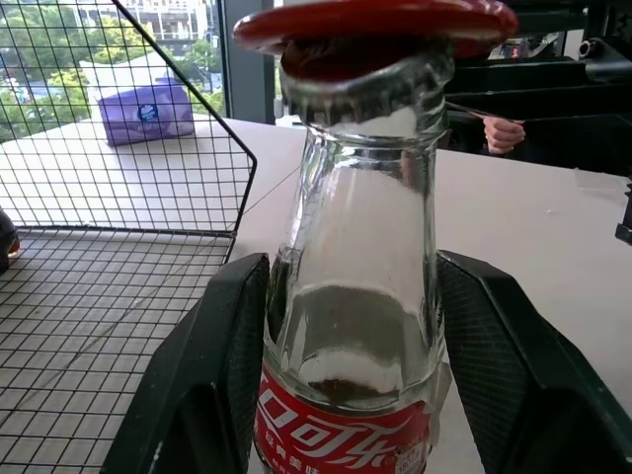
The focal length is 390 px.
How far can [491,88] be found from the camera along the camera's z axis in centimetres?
9.3

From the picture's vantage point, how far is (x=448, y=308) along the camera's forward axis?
88 millimetres

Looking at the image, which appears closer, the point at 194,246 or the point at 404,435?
the point at 404,435

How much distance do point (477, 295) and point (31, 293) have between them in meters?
0.297

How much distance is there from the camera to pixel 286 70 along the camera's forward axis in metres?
0.065

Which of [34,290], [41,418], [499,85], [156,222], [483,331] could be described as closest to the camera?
[483,331]

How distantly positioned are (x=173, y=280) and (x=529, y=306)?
25.4 centimetres

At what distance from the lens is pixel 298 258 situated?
8.3 centimetres

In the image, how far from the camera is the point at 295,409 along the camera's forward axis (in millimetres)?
87

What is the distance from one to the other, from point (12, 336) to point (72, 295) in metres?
0.042

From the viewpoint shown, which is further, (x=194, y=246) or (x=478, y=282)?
(x=194, y=246)

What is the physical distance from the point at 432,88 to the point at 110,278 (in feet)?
0.908

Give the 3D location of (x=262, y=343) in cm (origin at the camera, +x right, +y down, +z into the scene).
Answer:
(-1.3, 2.4, 9.1)

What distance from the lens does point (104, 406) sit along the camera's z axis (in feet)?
0.624

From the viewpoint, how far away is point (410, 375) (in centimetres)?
8.4

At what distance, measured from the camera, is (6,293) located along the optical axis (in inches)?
10.29

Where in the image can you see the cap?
[365, 75]

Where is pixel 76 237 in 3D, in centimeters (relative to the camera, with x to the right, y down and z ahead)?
(-20.2, -0.3, 32.3)
